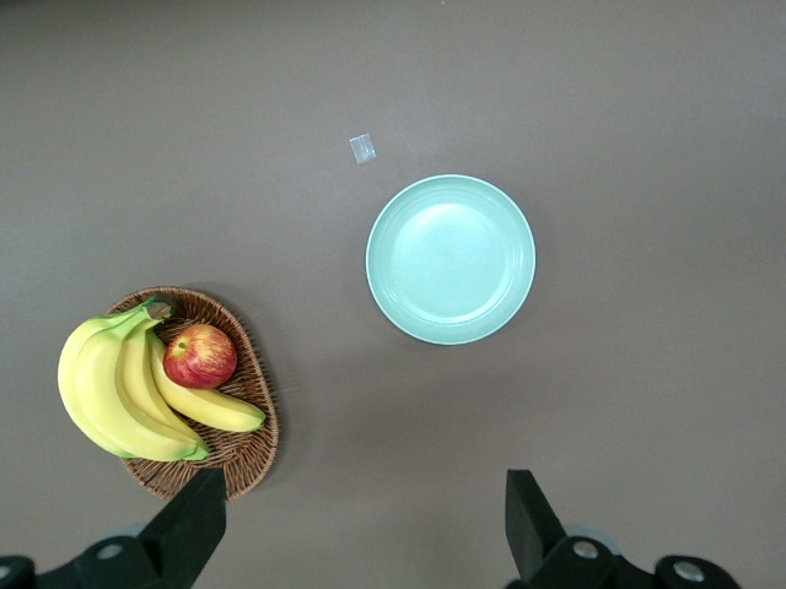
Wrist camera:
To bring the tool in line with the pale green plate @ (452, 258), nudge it right.
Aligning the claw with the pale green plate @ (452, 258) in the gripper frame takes 0.08 m right and 0.08 m up.
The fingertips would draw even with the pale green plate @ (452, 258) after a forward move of 0.42 m.
